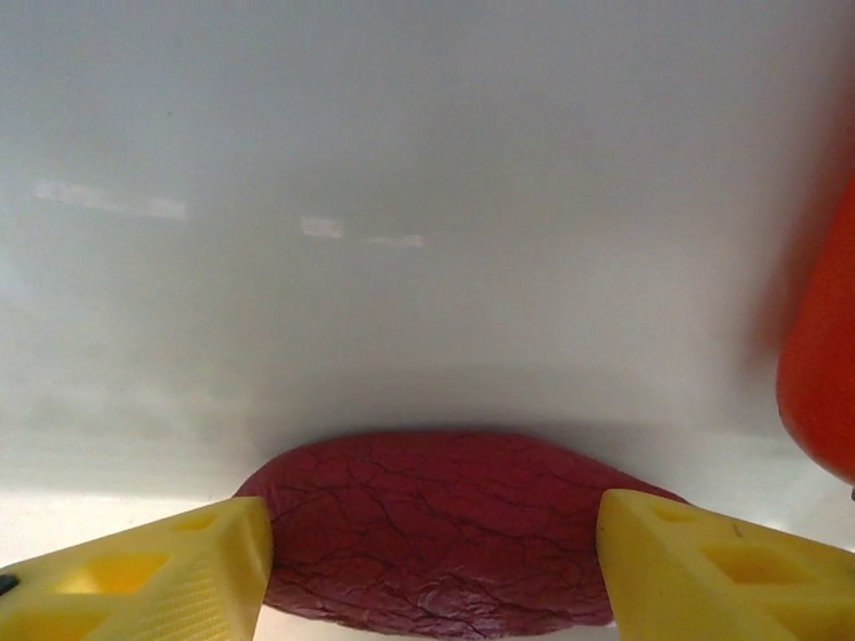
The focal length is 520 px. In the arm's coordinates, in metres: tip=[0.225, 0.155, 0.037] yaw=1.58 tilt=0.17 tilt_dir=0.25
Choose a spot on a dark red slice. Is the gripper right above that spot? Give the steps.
Dark red slice: at (441, 521)
Going straight down, the gripper lands at: (434, 501)
Error right in the image ≈ 0.001 m
Error up in the image ≈ -0.002 m
Image right, in the arm's axes = (cos(yaw), sin(yaw)) = (cos(1.58), sin(1.58)) = (-0.009, 1.000)
Image up, in the arm's axes = (-sin(yaw), cos(yaw)) = (-1.000, -0.009)
Move = error right × image right + error up × image up = 0.001 × (-0.009, 1.000) + (-0.002) × (-1.000, -0.009) = (0.002, 0.001) m
Target = tip + move = (0.225, 0.155) + (0.002, 0.001) = (0.227, 0.156) m
Distance to move = √(0.002² + 0.001²) = 0.002 m
Lined up (within 0.02 m)? 0.002 < 0.02, so yes
